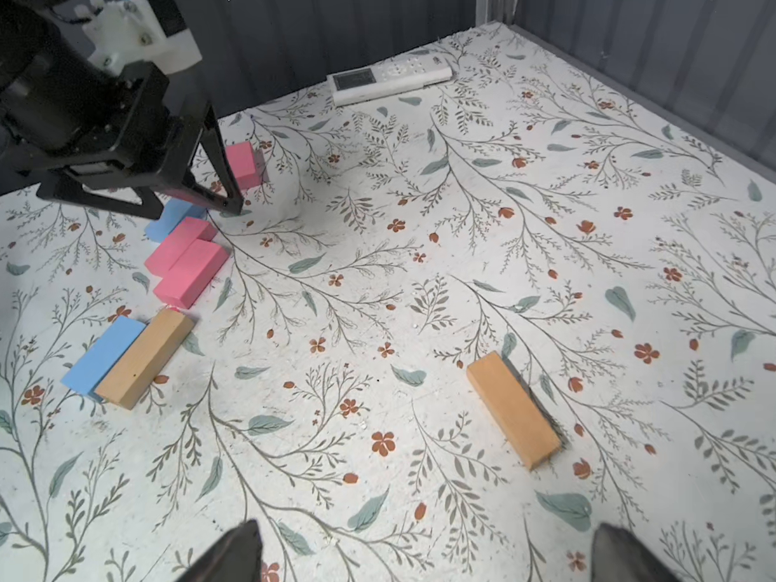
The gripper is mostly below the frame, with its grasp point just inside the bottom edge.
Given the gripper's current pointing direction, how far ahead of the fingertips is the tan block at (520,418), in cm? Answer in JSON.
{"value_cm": 15.8}
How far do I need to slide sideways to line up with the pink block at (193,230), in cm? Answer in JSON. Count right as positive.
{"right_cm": -22.5}
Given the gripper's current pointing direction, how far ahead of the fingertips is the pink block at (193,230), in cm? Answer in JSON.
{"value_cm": 32.3}
